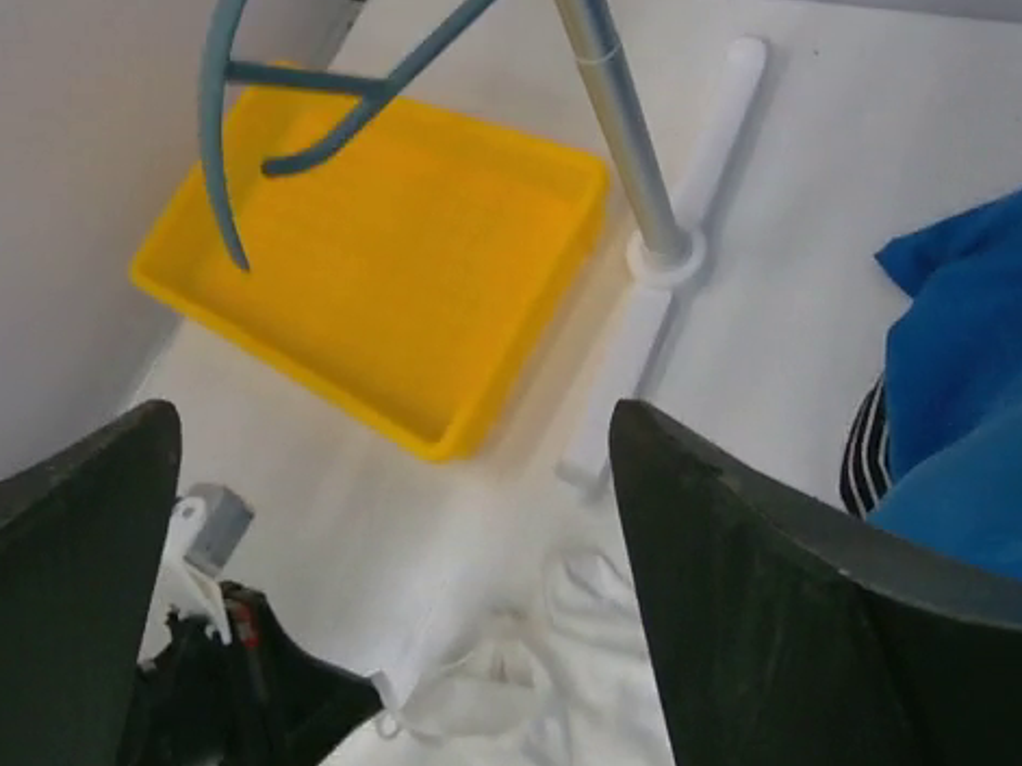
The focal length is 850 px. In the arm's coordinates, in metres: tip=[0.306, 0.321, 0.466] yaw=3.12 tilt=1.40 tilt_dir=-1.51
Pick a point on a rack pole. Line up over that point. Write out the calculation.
Rack pole: pixel (604, 59)
Where the gripper would land: (703, 658)
Gap right in the picture ≈ 0.023 m (as if seen from straight overhead; perspective puts the point's pixel left of the landing spot)
Gap up in the picture ≈ 0.237 m
Picture right, in the arm's axes = (cos(yaw), sin(yaw)) = (cos(3.12), sin(3.12)) = (-1.000, 0.022)
Picture up, in the arm's axes = (-sin(yaw), cos(yaw)) = (-0.022, -1.000)
Move = gap right × picture right + gap up × picture up = 0.023 × (-1.000, 0.022) + 0.237 × (-0.022, -1.000) = (-0.028, -0.236) m
Goal = tip + move = (0.306, 0.321) + (-0.028, -0.236) = (0.278, 0.085) m
Length of the move = √((-0.028)² + (-0.236)²) = 0.238 m
Lined up before the move (within 0.02 m)? 0.238 ≥ 0.02, so no
